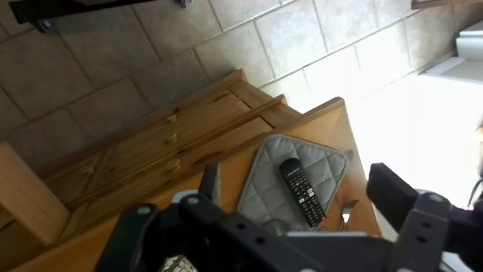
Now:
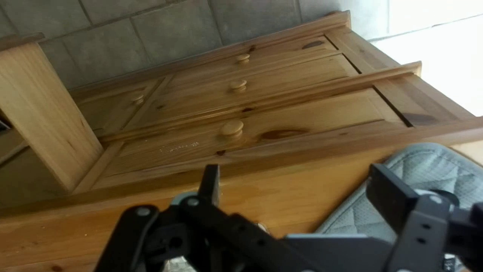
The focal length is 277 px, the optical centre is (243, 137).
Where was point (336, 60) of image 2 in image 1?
[237, 104]
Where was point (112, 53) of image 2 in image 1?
[52, 141]
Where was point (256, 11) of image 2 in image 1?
[174, 82]
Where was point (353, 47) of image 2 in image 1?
[247, 93]
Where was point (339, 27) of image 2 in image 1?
[238, 81]
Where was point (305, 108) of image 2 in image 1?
[219, 139]
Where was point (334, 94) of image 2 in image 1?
[237, 126]
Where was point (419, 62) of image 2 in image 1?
[282, 94]
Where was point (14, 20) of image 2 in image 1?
out of view
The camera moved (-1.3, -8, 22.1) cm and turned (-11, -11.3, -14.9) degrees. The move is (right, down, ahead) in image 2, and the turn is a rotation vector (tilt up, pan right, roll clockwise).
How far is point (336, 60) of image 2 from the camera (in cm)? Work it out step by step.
Same point in image 1: (237, 104)
Lens distortion: small
Corrected for the turn = (237, 104) rotated by (11, 11.3, 14.9) degrees = (309, 54)
Shift in x = 309 - 336 = -27 px
Pixels from centre = 309 - 243 = 66 px
Depth = (focal length · move right - pixels from centre · move ahead) / shift = (277 · (-1.3) - 66 · 22.1) / (-27) = (-360.1 - 1458.6) / (-27) = -1818.7 / (-27) = 67.4 cm
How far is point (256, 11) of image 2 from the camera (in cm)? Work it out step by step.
Same point in image 1: (174, 82)
Lens distortion: small
Corrected for the turn = (174, 82) rotated by (11, 11.3, 14.9) degrees = (251, 17)
Shift in y = 17 - 11 = 6 px, too small to triangulate
Depth by eye ≈ 101.0 cm
